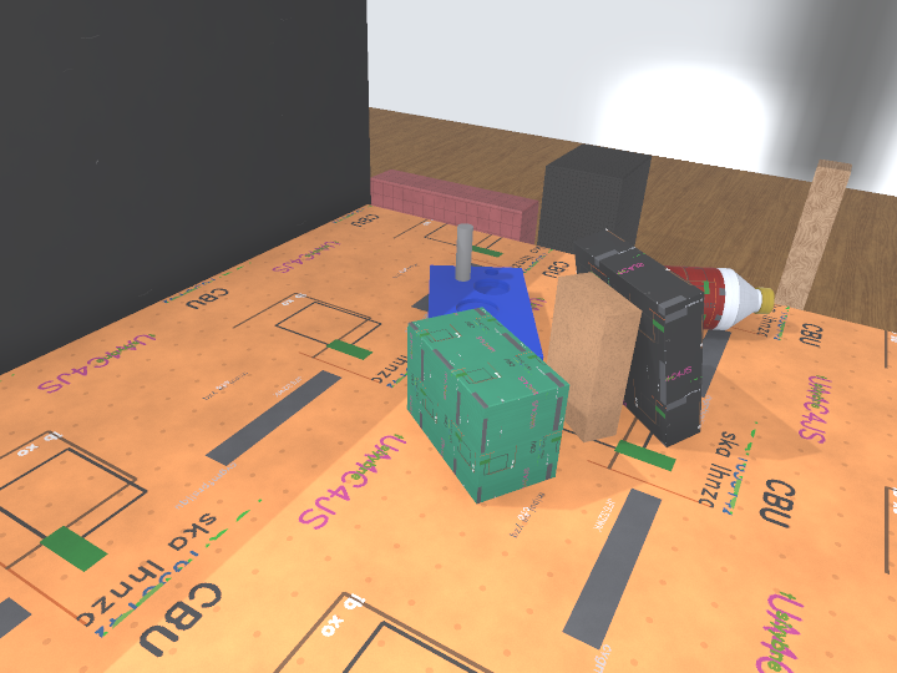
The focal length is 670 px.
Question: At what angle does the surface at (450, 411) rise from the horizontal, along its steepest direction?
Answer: Approx. 90 deg.

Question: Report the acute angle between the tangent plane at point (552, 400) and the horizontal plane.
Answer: Approx. 90 deg.

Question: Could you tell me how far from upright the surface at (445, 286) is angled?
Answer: Approx. 90 deg.

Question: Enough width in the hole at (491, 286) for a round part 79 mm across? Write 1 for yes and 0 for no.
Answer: 0

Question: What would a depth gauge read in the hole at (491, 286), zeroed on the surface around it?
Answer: Approx. 10 mm.

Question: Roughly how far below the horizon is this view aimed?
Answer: Approx. 30 deg.

